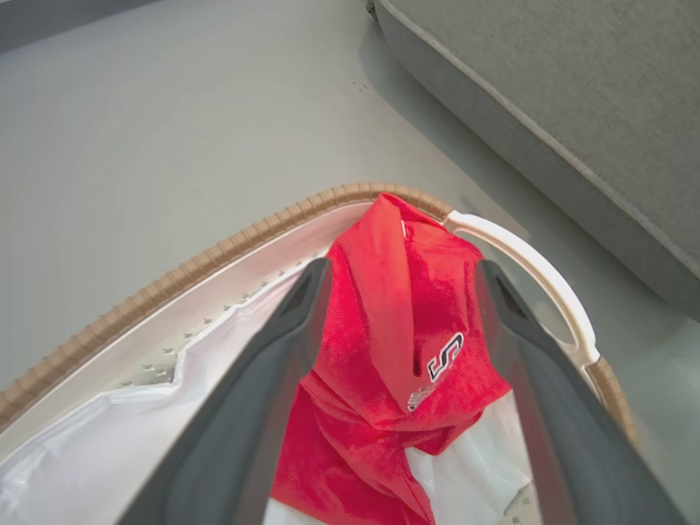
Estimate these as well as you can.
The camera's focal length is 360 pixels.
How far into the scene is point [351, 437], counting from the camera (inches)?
Depth: 9.0 inches.
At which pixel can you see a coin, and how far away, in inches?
There isn't a coin in this view.
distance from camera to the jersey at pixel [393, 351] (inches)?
I'd say 7.0 inches.
